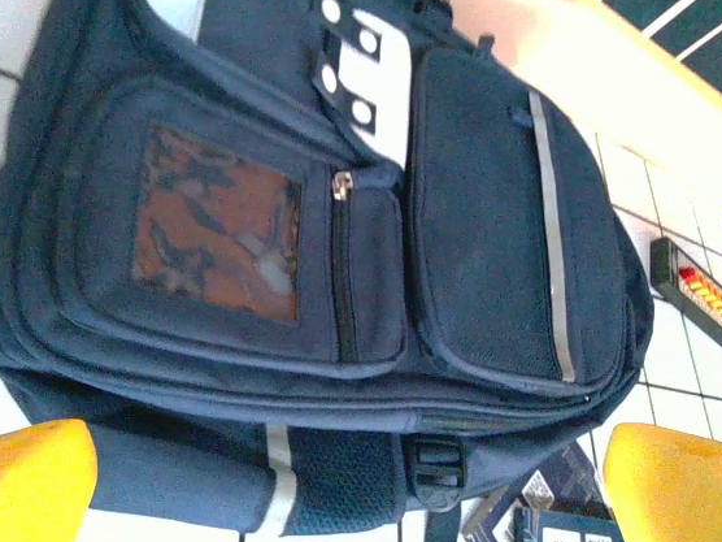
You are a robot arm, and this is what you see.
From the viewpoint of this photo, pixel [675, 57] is 52.1 centimetres away.
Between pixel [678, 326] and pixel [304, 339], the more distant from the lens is pixel [678, 326].
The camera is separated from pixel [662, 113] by 59.3 centimetres.
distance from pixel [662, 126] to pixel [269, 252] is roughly 56.8 centimetres
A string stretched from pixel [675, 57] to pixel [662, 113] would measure 8.5 centimetres.
